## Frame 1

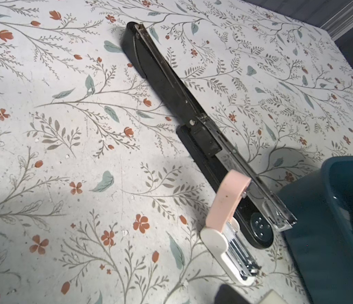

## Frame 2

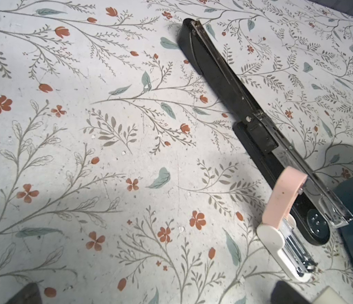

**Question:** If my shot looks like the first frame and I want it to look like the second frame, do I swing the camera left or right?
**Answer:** Left.

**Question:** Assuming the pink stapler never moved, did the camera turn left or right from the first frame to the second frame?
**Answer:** Left.

